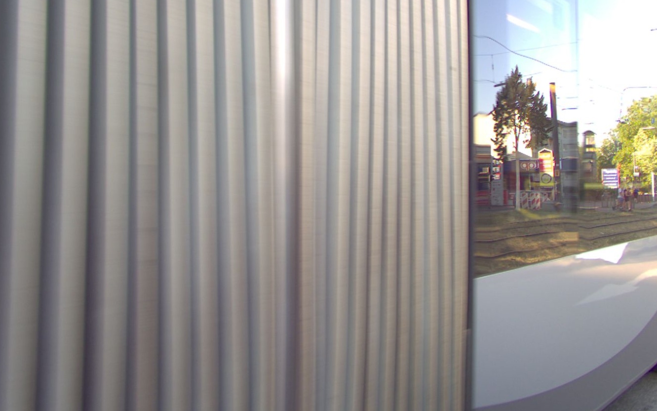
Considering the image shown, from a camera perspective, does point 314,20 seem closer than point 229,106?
No

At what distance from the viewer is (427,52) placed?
1667 mm

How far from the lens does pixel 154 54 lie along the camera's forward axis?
38.7 inches

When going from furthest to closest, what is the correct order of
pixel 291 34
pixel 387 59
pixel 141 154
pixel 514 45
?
1. pixel 514 45
2. pixel 387 59
3. pixel 291 34
4. pixel 141 154

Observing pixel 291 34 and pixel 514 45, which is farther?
pixel 514 45

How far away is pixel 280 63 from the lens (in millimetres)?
1266

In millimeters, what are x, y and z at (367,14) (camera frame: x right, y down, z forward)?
(119, -563, 1486)

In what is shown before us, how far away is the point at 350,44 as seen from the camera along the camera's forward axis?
4.75 feet

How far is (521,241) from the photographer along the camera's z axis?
554 centimetres

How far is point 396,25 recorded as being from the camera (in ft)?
5.20

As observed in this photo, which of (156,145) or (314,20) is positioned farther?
(314,20)

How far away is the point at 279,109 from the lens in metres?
1.20

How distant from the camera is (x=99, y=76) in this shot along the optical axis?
101 cm

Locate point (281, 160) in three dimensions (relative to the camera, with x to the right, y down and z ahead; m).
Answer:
(-0.13, -0.12, 1.30)

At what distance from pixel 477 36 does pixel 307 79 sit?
2.48 ft

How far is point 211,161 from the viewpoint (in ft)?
3.60

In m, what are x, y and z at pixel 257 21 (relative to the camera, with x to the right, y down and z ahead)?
(-0.17, -0.42, 1.15)

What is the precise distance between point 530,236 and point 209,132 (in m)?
5.47

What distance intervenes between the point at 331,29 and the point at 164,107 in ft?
2.02

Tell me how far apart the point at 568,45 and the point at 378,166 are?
53.5 inches

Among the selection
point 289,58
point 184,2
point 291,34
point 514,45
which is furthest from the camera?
point 514,45

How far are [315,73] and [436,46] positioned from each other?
600 mm

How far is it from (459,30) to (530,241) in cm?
436
